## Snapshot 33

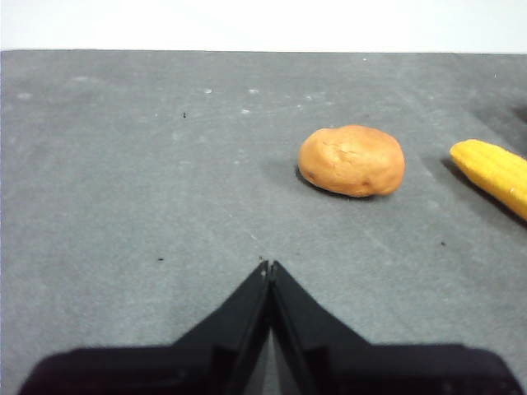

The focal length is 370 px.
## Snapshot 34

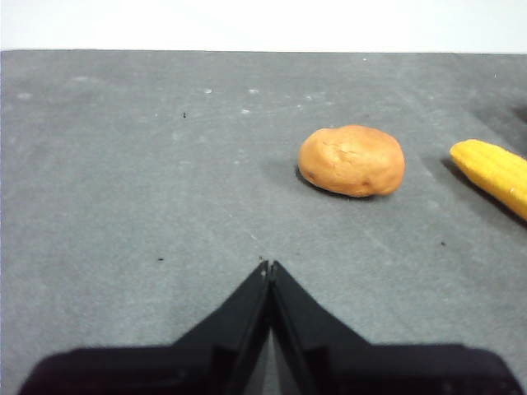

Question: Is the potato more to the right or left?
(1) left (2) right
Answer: 2

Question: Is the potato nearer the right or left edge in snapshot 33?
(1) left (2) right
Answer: 2

